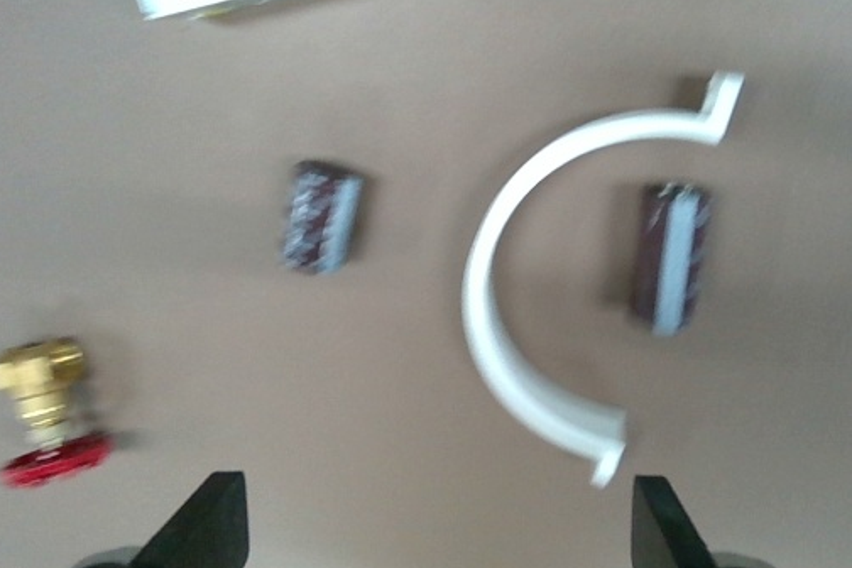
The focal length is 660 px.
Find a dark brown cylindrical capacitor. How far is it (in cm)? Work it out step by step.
Position in the image: (675, 208)
Edge pixels: (637, 255), (700, 263)
Apparent size = √((700 − 637)² + (263 − 255)²) = 64 px
Real size ≈ 2.7 cm
Depth = focal length × real size / apparent size = 660 × 2.7 / 64 = 27.8 cm
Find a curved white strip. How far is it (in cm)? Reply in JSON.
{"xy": [573, 423], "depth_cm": 32.4}
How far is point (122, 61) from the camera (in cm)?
30.3
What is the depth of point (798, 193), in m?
0.291
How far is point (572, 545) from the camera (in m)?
0.375
